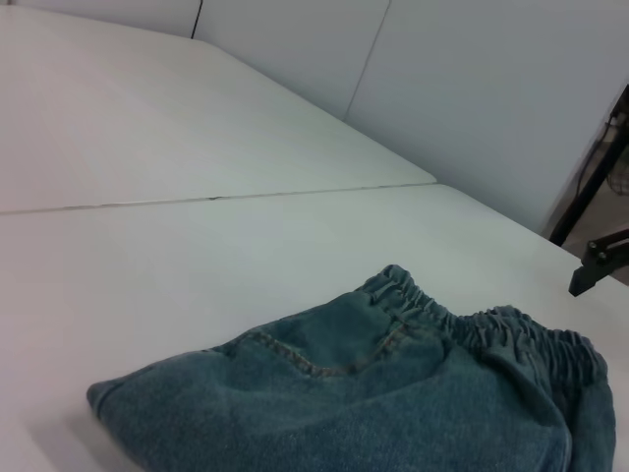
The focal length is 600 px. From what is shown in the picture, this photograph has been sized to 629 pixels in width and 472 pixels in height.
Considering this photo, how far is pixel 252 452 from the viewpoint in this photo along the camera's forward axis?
0.905 feet

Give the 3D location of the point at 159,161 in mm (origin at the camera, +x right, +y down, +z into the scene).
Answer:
(-144, -75, 582)

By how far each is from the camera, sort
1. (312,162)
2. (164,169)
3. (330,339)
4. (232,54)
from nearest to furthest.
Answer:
(330,339) → (164,169) → (312,162) → (232,54)

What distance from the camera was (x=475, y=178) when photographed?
36.57 inches

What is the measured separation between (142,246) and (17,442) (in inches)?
7.70

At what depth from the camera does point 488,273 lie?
638 millimetres

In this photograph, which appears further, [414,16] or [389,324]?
[414,16]

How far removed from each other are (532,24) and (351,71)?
29.8 cm

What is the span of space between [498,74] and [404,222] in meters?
0.34

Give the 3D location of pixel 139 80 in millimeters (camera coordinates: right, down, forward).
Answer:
(-224, -211, 798)

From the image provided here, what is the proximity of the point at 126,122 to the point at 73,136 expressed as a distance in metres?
0.09

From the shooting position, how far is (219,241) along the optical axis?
0.48 metres

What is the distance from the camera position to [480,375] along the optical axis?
38.7 centimetres

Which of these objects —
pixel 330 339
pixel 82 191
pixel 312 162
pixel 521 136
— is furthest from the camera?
pixel 521 136

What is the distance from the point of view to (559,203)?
884 millimetres

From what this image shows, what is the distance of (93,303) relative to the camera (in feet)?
1.16

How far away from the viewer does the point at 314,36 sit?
3.455 feet

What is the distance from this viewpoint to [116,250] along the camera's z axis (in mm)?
417

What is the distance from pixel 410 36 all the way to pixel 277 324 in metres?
0.71

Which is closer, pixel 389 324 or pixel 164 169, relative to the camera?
pixel 389 324

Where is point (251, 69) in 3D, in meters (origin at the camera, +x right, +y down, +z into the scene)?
(-0.107, -0.320, 1.130)

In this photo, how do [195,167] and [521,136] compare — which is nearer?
[195,167]

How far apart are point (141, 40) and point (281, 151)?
1.369 feet
